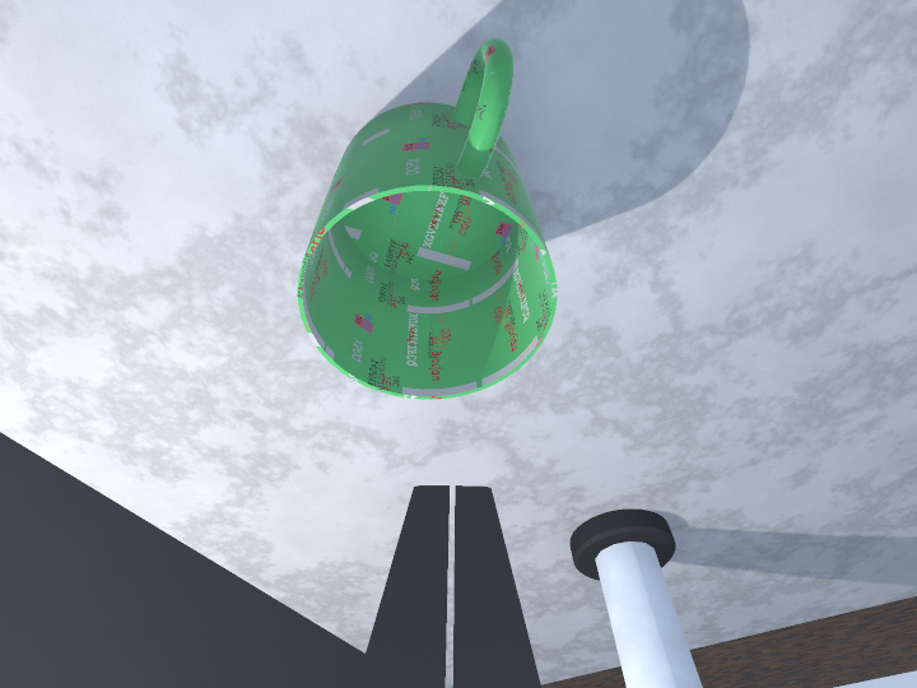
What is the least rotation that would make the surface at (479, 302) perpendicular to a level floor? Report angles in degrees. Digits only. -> 1
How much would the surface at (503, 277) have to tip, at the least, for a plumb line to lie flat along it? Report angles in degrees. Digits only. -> 1
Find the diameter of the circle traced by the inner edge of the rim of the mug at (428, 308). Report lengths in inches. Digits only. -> 4
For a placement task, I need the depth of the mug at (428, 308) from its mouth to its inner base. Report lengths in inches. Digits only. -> 4
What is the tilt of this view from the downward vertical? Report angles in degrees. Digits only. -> 39
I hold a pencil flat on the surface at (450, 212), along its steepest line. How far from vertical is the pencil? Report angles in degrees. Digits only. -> 90
